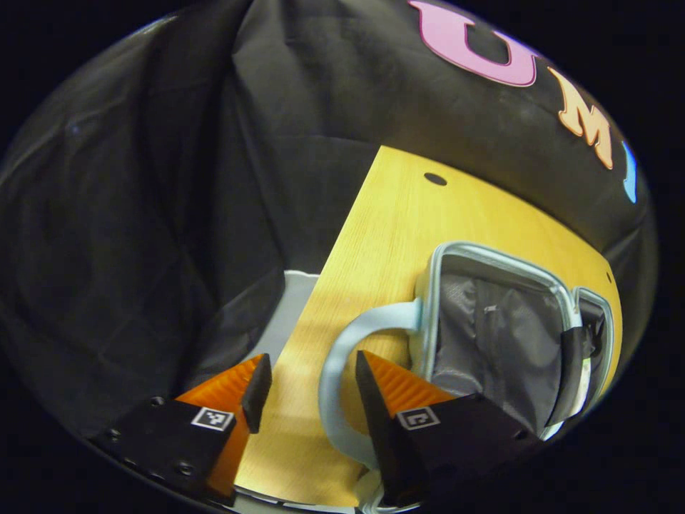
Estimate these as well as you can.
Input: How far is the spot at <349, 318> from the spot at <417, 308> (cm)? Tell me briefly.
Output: The Euclidean distance from the spot at <349, 318> to the spot at <417, 308> measures 6.2 cm.
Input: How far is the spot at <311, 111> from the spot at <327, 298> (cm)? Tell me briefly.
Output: The Euclidean distance from the spot at <311, 111> to the spot at <327, 298> measures 50.3 cm.
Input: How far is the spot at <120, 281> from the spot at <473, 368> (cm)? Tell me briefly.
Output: The Euclidean distance from the spot at <120, 281> to the spot at <473, 368> measures 46.4 cm.
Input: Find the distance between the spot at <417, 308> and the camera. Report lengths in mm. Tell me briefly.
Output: Measured from the camera, the spot at <417, 308> is 174 mm away.
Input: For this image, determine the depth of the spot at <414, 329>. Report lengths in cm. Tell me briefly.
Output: The z-distance from the camera to the spot at <414, 329> is 16.6 cm.
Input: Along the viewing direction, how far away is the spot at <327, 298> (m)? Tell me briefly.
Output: The distance from the camera to the spot at <327, 298> is 0.212 m.
